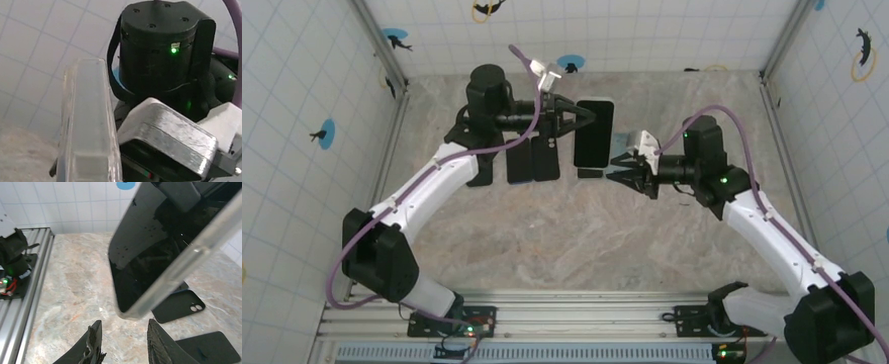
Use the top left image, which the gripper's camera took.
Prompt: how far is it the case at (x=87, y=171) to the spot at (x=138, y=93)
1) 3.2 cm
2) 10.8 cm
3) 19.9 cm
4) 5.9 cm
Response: 3

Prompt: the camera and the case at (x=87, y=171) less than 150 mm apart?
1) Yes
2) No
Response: 1

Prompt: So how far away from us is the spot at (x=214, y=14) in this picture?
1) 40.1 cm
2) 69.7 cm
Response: 2

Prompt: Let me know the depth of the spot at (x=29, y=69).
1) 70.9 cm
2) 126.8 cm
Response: 1

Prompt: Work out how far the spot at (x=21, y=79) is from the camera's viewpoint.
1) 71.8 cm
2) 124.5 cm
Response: 1

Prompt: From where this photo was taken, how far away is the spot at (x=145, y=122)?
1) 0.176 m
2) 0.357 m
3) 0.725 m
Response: 1

